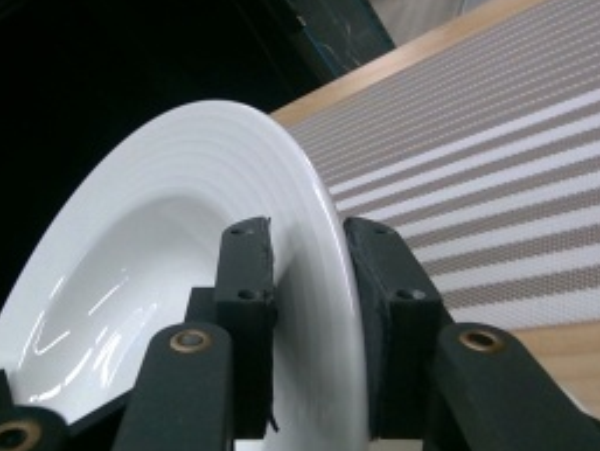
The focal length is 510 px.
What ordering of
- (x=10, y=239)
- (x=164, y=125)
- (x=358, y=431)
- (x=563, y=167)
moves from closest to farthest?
(x=358, y=431)
(x=164, y=125)
(x=563, y=167)
(x=10, y=239)

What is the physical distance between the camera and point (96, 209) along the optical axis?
8.06 inches

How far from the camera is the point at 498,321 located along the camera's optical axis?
0.703 ft

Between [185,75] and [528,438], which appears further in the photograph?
[185,75]

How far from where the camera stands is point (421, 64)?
451mm

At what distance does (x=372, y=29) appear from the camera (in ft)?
6.802

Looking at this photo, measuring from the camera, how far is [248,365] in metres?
0.077

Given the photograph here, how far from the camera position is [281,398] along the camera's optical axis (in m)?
0.089

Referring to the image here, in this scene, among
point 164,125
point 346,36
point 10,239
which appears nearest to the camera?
point 164,125

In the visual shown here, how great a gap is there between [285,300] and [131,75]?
1473 mm

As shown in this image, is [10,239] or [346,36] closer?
[10,239]

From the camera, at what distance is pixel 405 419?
0.079 metres

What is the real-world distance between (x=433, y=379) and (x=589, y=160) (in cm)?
21.9

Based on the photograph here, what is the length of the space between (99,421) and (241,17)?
151.1 centimetres

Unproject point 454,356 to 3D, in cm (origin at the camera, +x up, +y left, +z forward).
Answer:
(-1.7, -2.0, 6.8)

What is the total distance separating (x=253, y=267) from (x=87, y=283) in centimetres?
14.6

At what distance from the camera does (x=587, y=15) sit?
13.58 inches

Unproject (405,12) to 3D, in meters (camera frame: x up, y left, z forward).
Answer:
(1.154, -0.566, 2.805)

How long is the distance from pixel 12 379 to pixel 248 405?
0.171 meters

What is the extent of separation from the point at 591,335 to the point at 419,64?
0.324m

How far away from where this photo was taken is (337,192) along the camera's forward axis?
0.378 m

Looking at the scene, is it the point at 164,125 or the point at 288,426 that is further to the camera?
the point at 164,125

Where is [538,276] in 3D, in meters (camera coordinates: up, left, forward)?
(-0.022, -0.099, 0.218)
